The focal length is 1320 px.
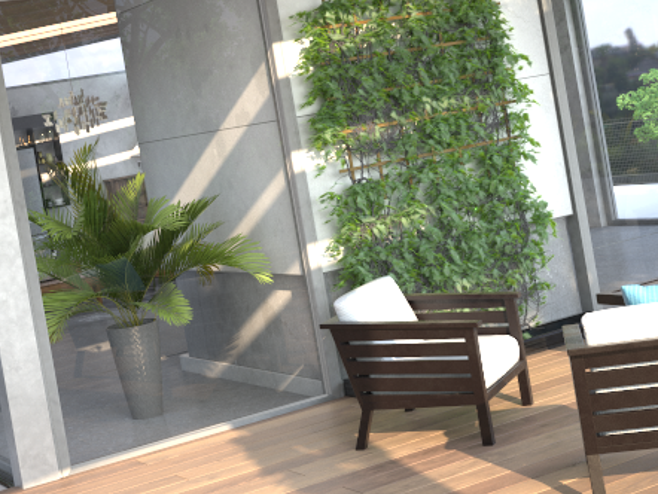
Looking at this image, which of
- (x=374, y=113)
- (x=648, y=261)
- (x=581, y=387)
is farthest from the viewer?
(x=648, y=261)

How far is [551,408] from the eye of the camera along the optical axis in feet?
22.9

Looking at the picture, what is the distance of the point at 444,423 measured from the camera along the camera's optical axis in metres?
6.98

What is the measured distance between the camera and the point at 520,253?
846 cm

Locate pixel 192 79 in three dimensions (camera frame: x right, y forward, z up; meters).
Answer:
(-0.78, 7.49, 0.96)

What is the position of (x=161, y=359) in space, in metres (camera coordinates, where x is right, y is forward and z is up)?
(-0.94, 7.39, -0.63)

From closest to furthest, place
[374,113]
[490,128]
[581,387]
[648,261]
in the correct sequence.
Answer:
1. [581,387]
2. [374,113]
3. [490,128]
4. [648,261]

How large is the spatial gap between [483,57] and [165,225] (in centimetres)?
236

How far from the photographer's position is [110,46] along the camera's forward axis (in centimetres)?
722

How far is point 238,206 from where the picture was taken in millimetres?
7647

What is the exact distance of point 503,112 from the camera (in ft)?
27.8

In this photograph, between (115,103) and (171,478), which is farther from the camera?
(115,103)

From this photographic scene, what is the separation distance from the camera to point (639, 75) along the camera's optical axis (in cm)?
929

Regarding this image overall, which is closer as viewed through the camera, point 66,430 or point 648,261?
point 66,430

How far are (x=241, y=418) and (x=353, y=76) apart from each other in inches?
83.0

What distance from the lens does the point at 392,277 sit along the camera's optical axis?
308 inches

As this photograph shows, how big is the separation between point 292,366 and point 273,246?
717mm

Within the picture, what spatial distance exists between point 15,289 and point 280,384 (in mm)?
1737

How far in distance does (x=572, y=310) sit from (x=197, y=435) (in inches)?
114

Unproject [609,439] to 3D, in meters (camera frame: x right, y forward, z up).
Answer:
(1.07, 5.30, -0.74)

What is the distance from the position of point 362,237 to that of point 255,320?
2.67 ft

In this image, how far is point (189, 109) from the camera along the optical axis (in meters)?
7.48

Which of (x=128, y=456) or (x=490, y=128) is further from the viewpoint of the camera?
(x=490, y=128)
